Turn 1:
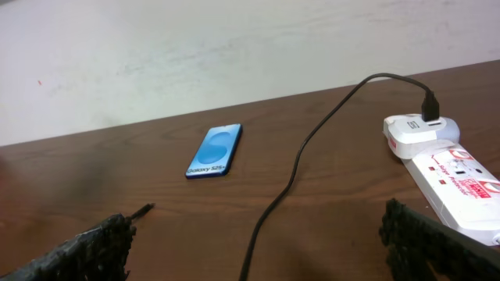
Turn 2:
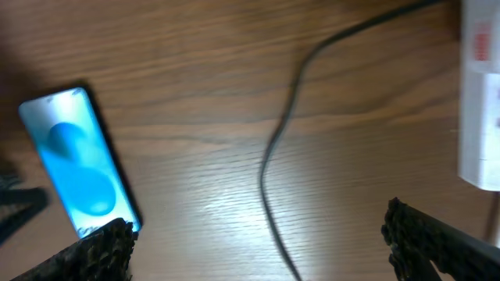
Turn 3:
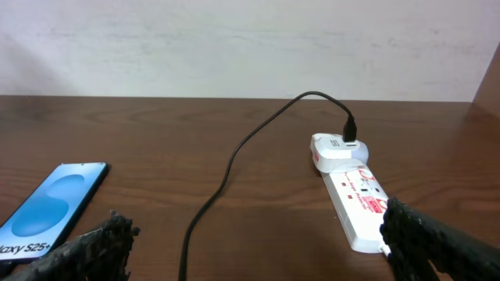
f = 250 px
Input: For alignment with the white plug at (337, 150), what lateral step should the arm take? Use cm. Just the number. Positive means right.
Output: 11.6
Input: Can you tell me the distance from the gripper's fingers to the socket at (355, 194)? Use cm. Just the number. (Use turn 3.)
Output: 24.9
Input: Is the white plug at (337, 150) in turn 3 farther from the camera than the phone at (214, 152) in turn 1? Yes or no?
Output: No
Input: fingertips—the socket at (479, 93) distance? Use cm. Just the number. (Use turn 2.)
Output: 21.5
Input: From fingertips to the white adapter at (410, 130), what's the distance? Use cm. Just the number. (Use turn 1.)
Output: 27.9
